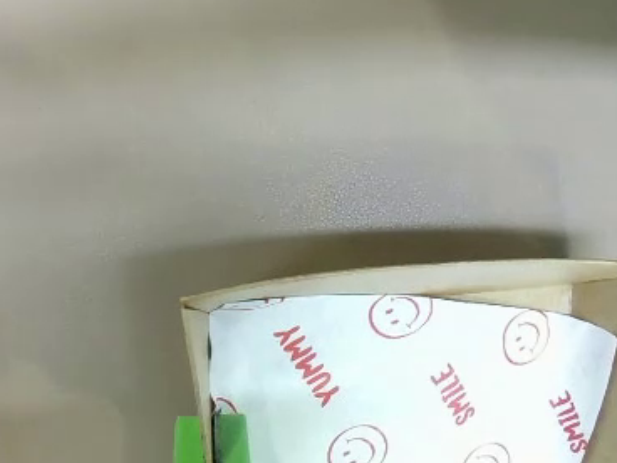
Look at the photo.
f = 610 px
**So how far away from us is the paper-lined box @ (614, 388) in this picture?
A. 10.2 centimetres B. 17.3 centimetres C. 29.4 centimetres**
B.

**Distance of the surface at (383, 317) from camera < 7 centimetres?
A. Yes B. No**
B.

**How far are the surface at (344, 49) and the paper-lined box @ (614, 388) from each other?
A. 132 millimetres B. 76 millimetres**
A.

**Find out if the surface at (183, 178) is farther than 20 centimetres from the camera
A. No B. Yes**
A.

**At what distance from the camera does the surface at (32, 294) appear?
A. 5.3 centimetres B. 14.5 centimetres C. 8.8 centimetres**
B.

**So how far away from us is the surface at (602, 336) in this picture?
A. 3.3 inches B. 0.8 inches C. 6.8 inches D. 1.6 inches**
C.

